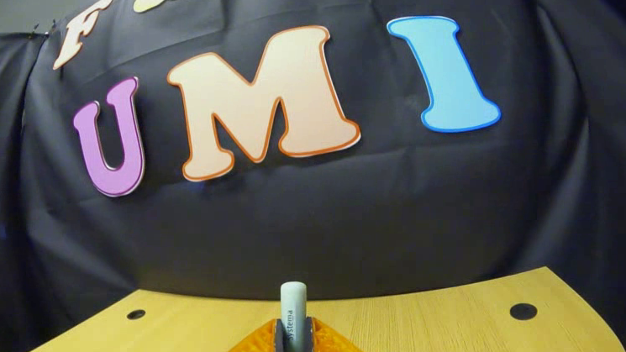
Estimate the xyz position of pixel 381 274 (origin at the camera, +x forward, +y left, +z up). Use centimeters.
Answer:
(49.2, -13.9, -21.5)

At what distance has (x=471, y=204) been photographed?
1.487 ft

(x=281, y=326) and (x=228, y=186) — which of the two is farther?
(x=228, y=186)

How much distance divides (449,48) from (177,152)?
0.61 metres

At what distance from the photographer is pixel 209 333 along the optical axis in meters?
0.41

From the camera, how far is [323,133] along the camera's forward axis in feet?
1.60

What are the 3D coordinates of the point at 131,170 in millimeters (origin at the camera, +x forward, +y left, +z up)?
(523, 410, 28)

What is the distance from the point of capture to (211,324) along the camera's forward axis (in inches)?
17.48

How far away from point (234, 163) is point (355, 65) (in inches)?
12.52

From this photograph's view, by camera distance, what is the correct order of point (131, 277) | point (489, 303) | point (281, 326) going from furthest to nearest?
point (131, 277)
point (489, 303)
point (281, 326)

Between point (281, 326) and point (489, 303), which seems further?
point (489, 303)

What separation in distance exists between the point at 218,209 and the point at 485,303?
1.839 ft

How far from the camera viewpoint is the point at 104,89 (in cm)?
53.3

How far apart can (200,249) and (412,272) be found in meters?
0.45

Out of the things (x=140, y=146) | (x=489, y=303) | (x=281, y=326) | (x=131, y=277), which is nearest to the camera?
(x=281, y=326)

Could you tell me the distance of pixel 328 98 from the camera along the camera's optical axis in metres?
0.49

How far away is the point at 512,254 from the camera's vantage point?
0.45m

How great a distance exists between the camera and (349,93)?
48.5 cm

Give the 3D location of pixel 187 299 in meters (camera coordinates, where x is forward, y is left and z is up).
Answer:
(0.562, 0.312, -0.344)

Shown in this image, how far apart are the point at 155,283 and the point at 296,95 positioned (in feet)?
2.04

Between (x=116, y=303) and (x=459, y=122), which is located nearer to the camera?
(x=459, y=122)

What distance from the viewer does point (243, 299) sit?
549 mm

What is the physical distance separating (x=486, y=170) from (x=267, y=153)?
418 mm
